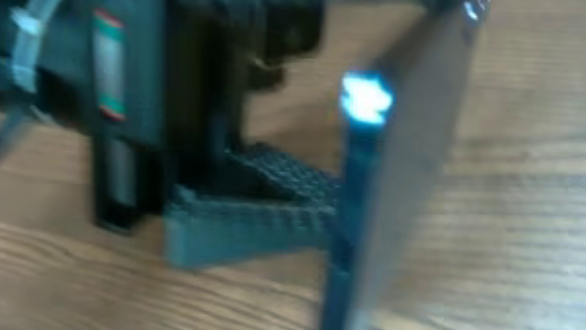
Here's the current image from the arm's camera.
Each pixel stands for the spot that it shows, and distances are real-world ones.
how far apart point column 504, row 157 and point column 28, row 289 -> Roughly 34.1 cm
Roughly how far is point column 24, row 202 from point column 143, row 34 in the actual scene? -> Roughly 35.8 cm
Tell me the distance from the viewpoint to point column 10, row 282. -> Roughly 46.8 cm
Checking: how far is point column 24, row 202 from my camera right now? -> Roughly 49.0 cm
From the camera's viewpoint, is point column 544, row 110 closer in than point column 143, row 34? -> No
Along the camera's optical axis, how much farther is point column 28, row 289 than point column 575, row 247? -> Roughly 13.2 cm
